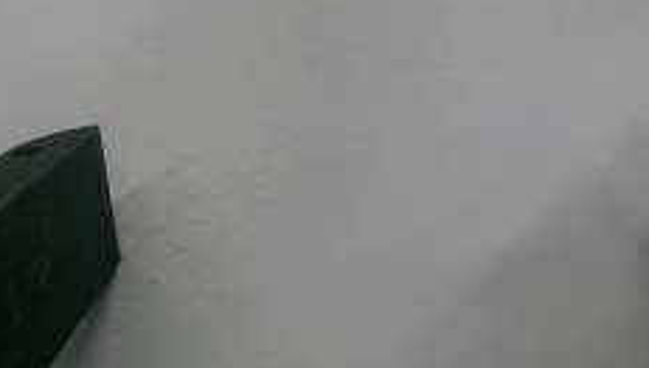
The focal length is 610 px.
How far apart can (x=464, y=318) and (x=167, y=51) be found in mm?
71

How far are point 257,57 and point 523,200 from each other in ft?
0.179

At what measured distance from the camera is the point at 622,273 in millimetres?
97

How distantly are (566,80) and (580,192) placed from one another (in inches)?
0.90

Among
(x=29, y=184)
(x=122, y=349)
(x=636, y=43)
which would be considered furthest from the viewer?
(x=636, y=43)

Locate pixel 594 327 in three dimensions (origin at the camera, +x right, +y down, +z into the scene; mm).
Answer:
(42, 22, 94)

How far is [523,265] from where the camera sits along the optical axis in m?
0.098

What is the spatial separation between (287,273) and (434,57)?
0.160ft

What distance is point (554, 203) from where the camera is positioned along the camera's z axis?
0.102 meters

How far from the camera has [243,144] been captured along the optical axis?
10.7 centimetres

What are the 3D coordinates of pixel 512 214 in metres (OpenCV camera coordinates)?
(0.032, 0.005, 0.101)

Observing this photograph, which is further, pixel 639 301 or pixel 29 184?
pixel 639 301

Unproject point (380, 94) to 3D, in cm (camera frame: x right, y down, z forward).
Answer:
(1.0, -1.6, 11.0)

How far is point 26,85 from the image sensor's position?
0.367ft

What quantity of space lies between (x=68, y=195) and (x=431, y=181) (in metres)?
0.056

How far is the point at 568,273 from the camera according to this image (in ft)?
0.318

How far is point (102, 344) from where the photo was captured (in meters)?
0.094

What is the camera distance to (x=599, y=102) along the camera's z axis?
110 millimetres

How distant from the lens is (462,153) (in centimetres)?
10.6

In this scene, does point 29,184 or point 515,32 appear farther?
point 515,32

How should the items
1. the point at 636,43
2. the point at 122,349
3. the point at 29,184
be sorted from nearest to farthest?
the point at 29,184
the point at 122,349
the point at 636,43

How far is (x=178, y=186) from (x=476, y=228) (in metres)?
0.050
